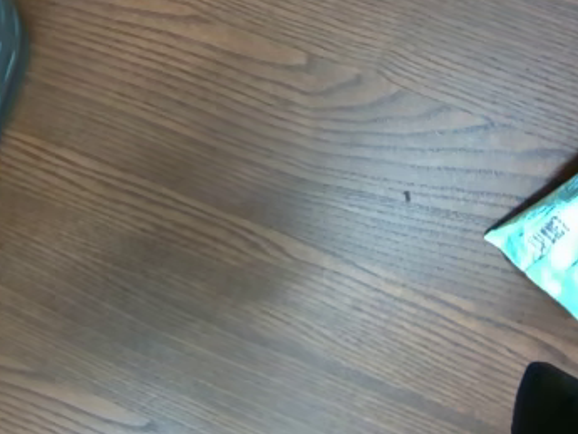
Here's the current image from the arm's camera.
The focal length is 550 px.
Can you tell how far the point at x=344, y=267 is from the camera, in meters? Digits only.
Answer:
0.388
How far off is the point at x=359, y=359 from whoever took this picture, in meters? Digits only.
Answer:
0.392
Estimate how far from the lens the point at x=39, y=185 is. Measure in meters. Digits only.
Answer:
0.381
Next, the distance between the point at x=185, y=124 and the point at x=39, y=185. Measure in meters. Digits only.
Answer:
0.117
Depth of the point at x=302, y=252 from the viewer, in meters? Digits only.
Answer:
0.387
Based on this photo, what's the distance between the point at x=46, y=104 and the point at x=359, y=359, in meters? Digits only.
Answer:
0.290
